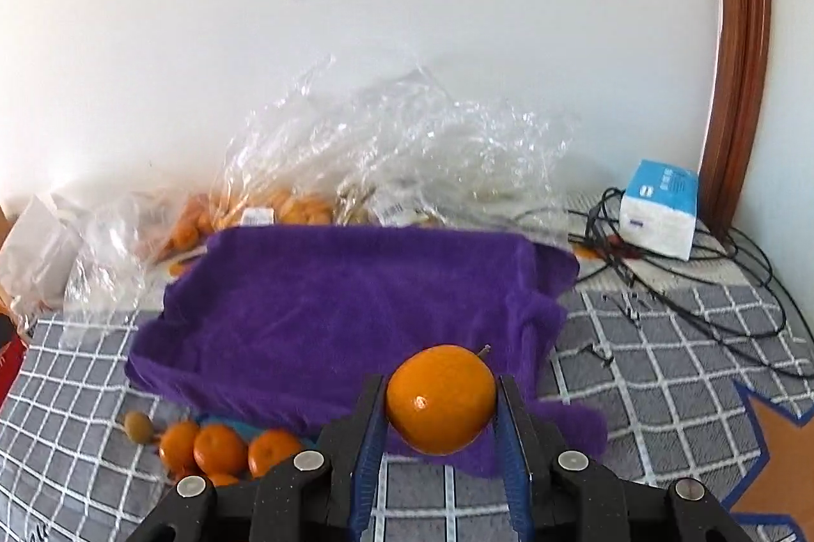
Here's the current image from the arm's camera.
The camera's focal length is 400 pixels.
<question>What would you say the width of the orange @ (441, 397) is (centimetres)? Tell me briefly.</question>
<answer>3.0 centimeters, roughly.</answer>
<question>Can you tell how far the orange @ (441, 397) is from the camera (centimetres)? Tell me briefly.</question>
<answer>Roughly 9.9 centimeters from the viewpoint.</answer>
<question>Give the 3D distance separating the blue-and-white tissue pack @ (658, 204) and the orange @ (441, 397). I need it in centimetres. Tell me briefly.</question>
<answer>I get 36.8 centimeters.</answer>
